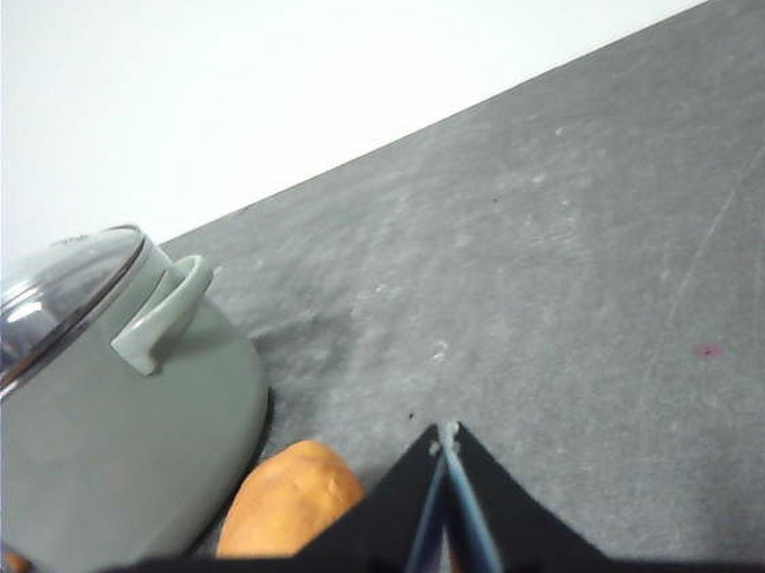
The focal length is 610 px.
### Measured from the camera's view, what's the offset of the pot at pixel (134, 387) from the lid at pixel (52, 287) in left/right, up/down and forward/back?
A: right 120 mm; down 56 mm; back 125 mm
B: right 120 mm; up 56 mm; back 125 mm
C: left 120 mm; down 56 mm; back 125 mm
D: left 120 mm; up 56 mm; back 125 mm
A

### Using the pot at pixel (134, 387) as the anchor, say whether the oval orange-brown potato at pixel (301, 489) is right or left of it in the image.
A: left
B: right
B

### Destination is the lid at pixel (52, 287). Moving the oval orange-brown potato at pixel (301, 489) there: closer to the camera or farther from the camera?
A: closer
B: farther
B

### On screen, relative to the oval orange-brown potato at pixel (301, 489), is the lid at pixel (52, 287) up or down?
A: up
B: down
A

